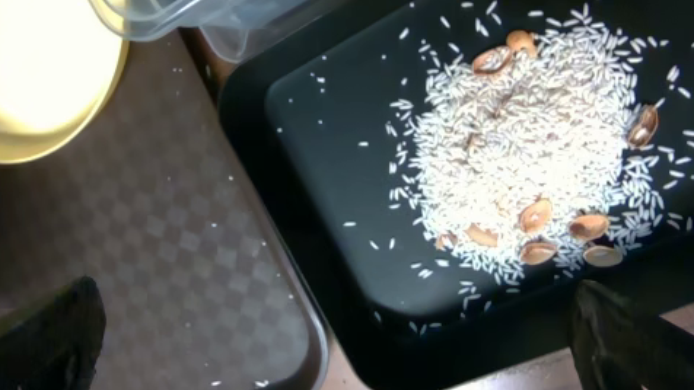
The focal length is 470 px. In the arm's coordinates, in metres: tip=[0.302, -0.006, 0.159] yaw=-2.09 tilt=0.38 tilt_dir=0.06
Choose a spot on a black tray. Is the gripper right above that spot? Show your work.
Black tray: pixel (322, 182)
Where the gripper would land: (397, 180)
Gap right in the image ≈ -0.041 m
Gap up in the image ≈ -0.003 m
Image right, in the arm's axes = (cos(yaw), sin(yaw)) = (cos(-2.09), sin(-2.09)) = (-0.496, -0.868)
Image up, in the arm's axes = (-sin(yaw), cos(yaw)) = (0.868, -0.496)
Move = gap right × image right + gap up × image up = -0.041 × (-0.496, -0.868) + (-0.003) × (0.868, -0.496) = (0.018, 0.037) m
Goal = tip + move = (0.302, -0.006) + (0.018, 0.037) = (0.320, 0.031) m
Distance to move = √(0.018² + 0.037²) = 0.041 m
Lined up (within 0.02 m)? 0.041 ≥ 0.02, so no
